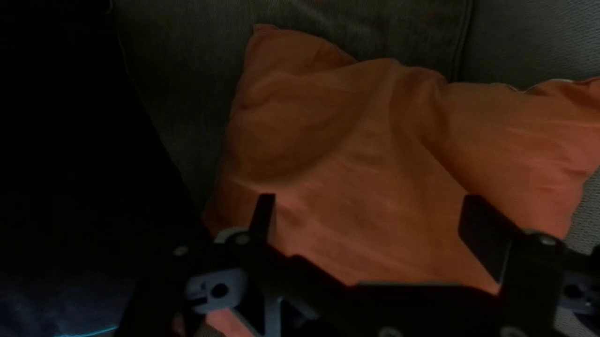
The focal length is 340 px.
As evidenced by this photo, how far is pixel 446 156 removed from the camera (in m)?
0.294

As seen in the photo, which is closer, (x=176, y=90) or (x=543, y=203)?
(x=543, y=203)

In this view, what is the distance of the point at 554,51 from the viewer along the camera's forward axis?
0.328 metres

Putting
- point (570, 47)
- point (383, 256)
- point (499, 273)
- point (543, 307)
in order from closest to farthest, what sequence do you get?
point (543, 307) → point (499, 273) → point (383, 256) → point (570, 47)

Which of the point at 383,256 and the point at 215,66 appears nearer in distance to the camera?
the point at 383,256

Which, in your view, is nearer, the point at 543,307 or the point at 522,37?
the point at 543,307

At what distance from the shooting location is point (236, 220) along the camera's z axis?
1.109 feet

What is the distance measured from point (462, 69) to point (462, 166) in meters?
0.230

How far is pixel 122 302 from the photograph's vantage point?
0.903 ft

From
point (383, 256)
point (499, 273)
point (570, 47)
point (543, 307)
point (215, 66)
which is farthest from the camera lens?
point (215, 66)

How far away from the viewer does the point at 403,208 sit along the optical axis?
26.0 cm

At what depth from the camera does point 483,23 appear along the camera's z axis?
41.7cm

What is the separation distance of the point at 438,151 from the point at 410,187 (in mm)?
54

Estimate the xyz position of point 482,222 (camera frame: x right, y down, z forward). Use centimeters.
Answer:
(7.3, 2.1, 14.1)

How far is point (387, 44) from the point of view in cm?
44.4

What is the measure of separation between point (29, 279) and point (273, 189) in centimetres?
18.6

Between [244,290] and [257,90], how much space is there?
295 millimetres

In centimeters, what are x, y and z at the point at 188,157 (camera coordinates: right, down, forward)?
(-16.6, -1.8, 50.0)

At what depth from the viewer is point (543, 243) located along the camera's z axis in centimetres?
11.4

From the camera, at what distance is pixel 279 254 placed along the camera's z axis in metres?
0.104

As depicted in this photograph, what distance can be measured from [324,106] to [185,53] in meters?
0.214

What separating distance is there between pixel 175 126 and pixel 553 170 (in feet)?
1.433

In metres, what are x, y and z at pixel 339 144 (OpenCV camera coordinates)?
(0.031, -0.022, 0.292)
